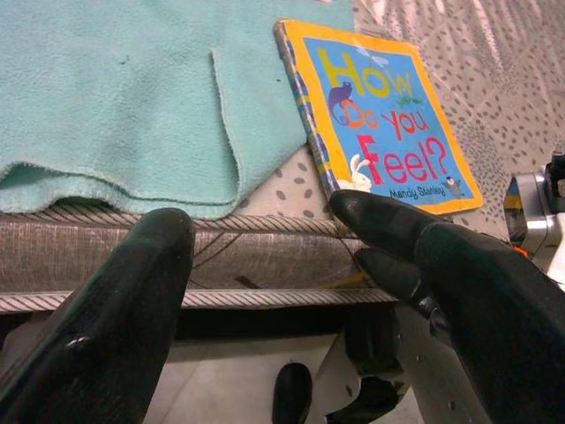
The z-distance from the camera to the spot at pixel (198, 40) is 0.263 m.
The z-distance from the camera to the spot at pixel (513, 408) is 0.064 m.
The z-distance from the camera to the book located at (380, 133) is 0.307 m.
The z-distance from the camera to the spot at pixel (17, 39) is 0.210 m.
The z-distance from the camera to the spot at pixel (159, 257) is 0.074 m.
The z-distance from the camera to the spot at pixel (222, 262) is 0.242 m.
